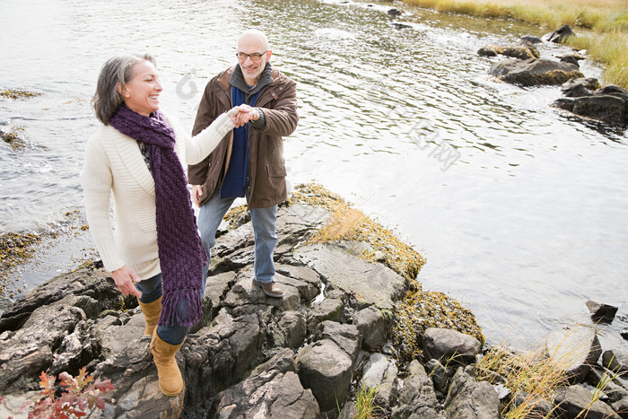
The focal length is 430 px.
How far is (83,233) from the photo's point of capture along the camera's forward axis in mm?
7098

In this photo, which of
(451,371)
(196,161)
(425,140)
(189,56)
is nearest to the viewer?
(196,161)

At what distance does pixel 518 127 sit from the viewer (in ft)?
44.0

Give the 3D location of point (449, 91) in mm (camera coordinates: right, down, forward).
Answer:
(5033, -4352, 15883)

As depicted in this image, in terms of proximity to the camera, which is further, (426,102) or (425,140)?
(426,102)

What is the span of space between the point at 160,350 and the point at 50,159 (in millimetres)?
7779

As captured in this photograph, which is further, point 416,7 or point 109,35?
point 416,7

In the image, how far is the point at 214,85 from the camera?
13.5 feet

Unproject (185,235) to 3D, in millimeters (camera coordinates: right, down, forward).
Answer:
(-963, 195, 3207)

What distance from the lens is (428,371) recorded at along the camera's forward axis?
521cm

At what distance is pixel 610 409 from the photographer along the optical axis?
16.0 ft

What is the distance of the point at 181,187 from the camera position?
10.2 ft

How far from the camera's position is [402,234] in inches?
324

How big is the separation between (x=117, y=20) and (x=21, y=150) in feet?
50.7

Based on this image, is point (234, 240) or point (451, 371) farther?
point (234, 240)

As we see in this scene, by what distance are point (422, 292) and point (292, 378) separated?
3.17 metres

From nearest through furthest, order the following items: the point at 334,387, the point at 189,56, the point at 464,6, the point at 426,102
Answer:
1. the point at 334,387
2. the point at 426,102
3. the point at 189,56
4. the point at 464,6

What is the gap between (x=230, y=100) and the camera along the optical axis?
4.09 m

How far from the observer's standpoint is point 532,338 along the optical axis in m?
6.27

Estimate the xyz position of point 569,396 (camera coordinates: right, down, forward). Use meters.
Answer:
(2.93, 2.14, 4.92)

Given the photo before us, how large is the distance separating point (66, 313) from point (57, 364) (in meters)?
0.75

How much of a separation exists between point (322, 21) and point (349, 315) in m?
23.9

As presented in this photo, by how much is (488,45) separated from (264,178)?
2176 centimetres
